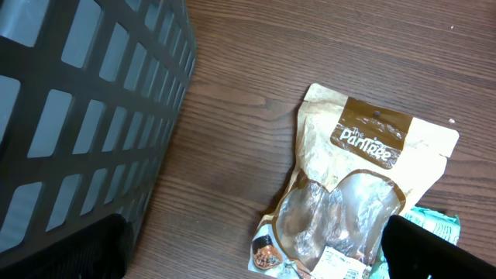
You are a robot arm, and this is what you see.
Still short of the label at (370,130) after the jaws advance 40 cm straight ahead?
nope

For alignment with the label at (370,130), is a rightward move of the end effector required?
yep

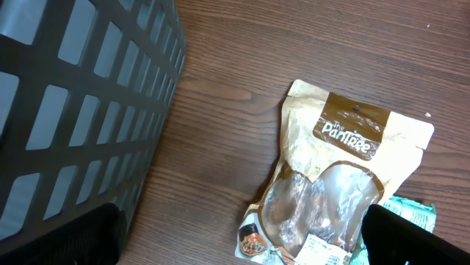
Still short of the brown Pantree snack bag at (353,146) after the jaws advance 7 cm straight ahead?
yep

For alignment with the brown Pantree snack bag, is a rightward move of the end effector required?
yep

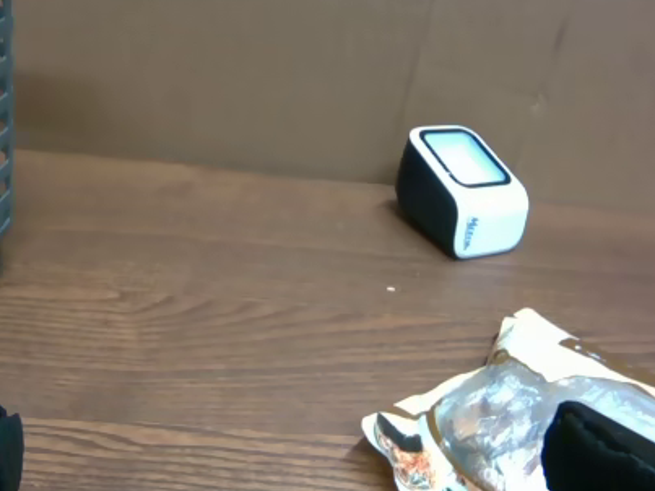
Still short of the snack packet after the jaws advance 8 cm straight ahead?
yep

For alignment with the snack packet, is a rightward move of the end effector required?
yep

